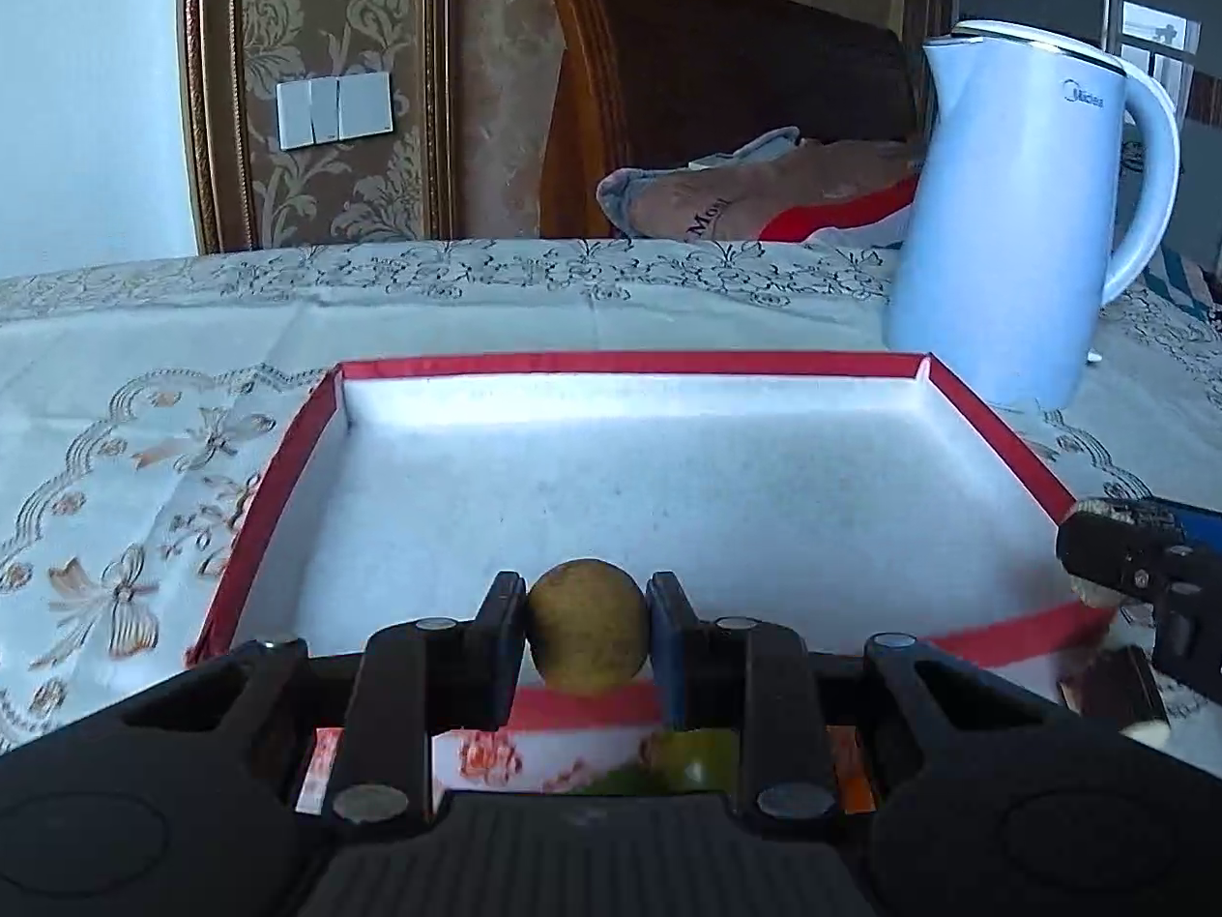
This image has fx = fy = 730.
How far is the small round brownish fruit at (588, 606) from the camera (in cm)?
14.9
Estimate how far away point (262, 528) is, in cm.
24.2
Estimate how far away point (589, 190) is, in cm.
120.3
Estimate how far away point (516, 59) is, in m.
1.129
